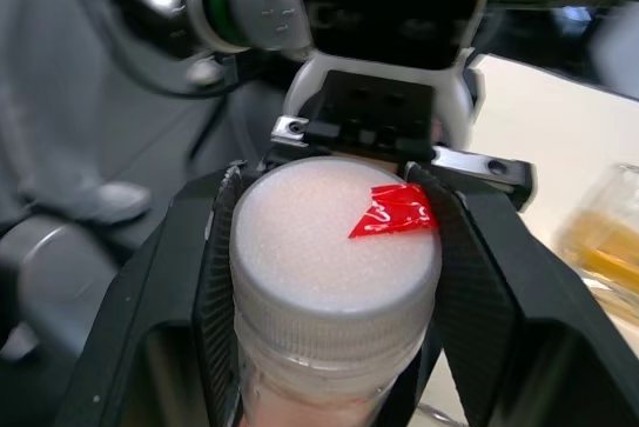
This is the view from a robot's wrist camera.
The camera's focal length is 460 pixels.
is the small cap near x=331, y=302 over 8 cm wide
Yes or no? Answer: no
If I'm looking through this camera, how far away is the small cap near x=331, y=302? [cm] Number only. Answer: 7.0
